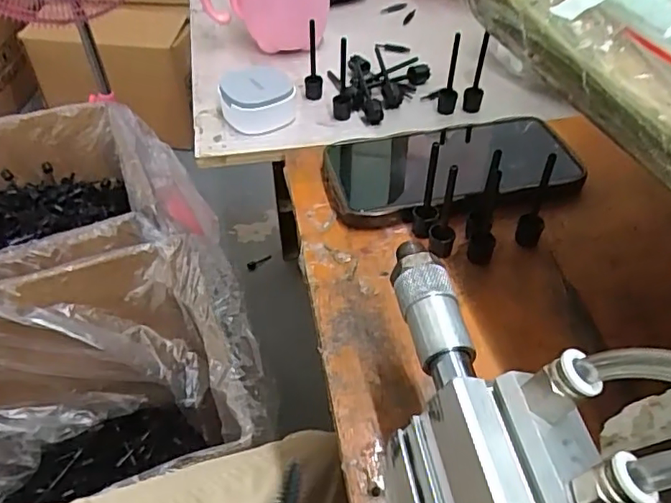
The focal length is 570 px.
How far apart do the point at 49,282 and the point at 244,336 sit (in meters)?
0.261

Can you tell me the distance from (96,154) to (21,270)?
1.163ft

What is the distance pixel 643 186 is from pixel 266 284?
97.0 cm

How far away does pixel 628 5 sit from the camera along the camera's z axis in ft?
0.744

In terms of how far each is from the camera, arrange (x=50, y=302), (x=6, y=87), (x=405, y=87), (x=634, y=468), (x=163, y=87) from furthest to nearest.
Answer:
(x=6, y=87), (x=163, y=87), (x=50, y=302), (x=405, y=87), (x=634, y=468)

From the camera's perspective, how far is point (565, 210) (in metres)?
0.370

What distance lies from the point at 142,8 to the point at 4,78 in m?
0.493

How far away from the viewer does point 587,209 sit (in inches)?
14.65

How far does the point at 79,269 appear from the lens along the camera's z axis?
698 millimetres

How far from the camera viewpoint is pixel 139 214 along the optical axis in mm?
769

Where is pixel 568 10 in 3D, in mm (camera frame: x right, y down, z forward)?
(98, -101, 242)

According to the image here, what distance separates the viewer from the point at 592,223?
0.367 m

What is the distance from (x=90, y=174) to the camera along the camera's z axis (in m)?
1.028

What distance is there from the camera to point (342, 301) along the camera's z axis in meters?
0.323

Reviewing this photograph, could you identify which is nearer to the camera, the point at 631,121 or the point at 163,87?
the point at 631,121

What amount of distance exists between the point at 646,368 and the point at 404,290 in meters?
0.102

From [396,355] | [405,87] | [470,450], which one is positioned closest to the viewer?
[470,450]

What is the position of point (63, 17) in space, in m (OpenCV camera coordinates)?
(-0.444, -0.382, 0.938)

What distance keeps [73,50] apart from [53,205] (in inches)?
26.98

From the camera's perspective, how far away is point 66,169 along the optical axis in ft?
3.354

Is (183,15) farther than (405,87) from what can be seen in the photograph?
Yes

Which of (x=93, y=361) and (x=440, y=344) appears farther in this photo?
(x=93, y=361)

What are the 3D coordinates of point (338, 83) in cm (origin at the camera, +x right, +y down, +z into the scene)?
(0.2, -13.7, 46.9)
